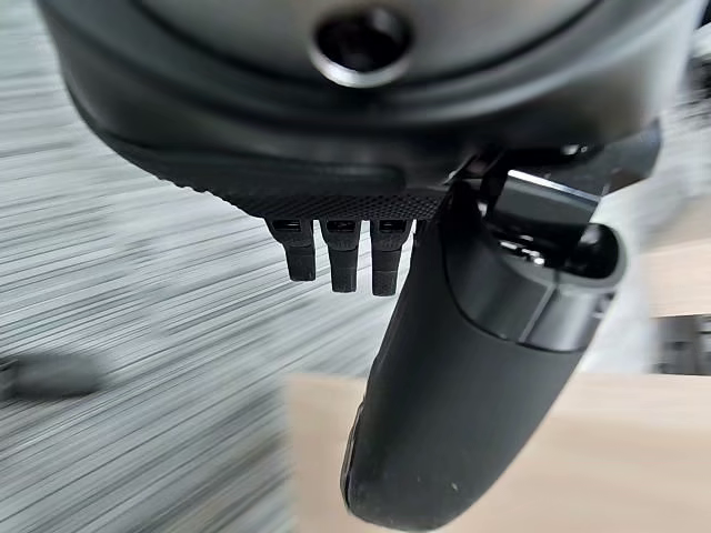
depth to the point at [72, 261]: 51.2 cm
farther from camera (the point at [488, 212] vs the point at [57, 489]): The point at [57, 489]
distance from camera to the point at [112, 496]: 50.7 cm
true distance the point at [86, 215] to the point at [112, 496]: 42.9 cm
